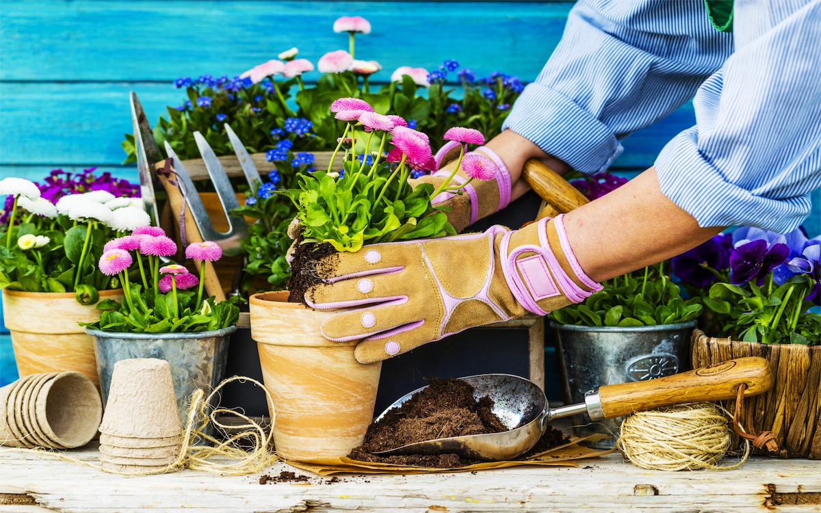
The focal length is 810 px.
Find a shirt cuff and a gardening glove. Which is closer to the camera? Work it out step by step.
Shirt cuff: pixel (720, 192), depth ~ 62.8 cm
Gardening glove: pixel (445, 286), depth ~ 69.4 cm
Comparison: 62.8 < 69.4
Answer: shirt cuff
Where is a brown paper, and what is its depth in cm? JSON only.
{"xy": [539, 459], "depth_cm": 72.0}
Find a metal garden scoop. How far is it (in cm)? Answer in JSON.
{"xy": [596, 402], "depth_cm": 71.2}
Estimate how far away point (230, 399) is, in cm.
81.6
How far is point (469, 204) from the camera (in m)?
0.830
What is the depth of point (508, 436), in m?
0.694
